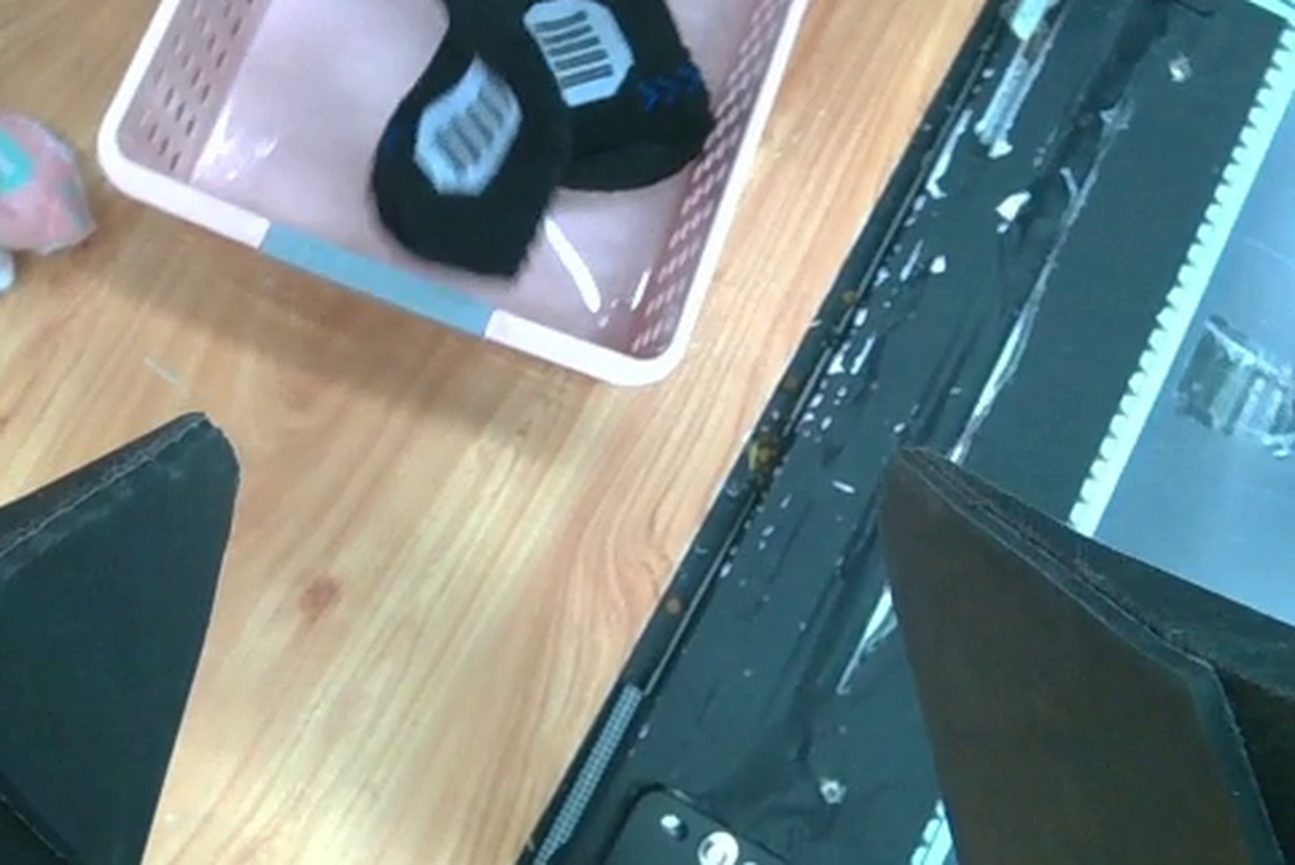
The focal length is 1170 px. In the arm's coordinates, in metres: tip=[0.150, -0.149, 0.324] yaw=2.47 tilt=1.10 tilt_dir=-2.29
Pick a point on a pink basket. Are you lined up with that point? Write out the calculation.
Pink basket: pixel (292, 36)
Where the gripper would land if lowered straight down: (475, 527)
Gap right in the picture ~ -0.082 m
Gap up in the picture ~ 0.197 m
Picture right, in the arm's axes = (cos(yaw), sin(yaw)) = (cos(2.47), sin(2.47)) = (-0.783, 0.622)
Picture up, in the arm's axes = (-sin(yaw), cos(yaw)) = (-0.622, -0.783)
Move = gap right * picture right + gap up * picture up = -0.082 * (-0.783, 0.622) + 0.197 * (-0.622, -0.783) = (-0.058, -0.205) m
Goal = tip + move = (0.150, -0.149) + (-0.058, -0.205) = (0.092, -0.354) m
Distance to move = sqrt((-0.058)**2 + (-0.205)**2) = 0.213 m
Lined up (within 0.02 m)? 0.213 >= 0.02, so no
